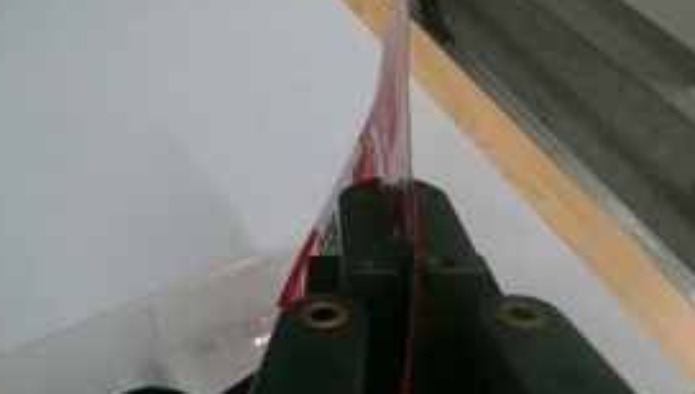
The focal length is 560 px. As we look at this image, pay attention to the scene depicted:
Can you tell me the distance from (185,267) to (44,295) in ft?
0.247

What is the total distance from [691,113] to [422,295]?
1.657 meters

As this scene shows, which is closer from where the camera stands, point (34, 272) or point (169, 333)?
point (169, 333)

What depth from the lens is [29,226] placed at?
0.324 m

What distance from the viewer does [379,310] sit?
0.082 metres

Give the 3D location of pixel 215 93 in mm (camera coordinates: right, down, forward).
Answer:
(-96, -75, 403)

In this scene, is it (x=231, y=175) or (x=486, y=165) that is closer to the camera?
(x=231, y=175)

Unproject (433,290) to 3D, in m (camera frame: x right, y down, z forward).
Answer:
(0.012, 0.013, 0.077)

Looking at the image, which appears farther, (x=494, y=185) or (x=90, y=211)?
(x=494, y=185)

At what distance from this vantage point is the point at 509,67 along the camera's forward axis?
1.483m

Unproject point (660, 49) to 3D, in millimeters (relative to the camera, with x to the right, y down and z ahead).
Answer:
(875, -411, 1551)

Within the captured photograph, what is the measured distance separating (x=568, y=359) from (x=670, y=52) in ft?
5.767

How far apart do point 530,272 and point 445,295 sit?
11.39 inches

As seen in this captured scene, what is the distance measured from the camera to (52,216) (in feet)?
1.081

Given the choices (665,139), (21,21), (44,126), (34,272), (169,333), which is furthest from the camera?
(665,139)

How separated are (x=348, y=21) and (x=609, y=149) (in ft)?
3.540

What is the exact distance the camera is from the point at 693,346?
1.139ft

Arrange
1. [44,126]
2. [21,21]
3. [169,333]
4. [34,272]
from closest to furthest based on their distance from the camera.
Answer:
1. [169,333]
2. [34,272]
3. [44,126]
4. [21,21]

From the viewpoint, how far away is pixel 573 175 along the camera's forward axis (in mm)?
1281

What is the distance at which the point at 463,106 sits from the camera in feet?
1.477

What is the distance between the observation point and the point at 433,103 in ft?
1.393

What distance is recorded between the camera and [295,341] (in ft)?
0.218
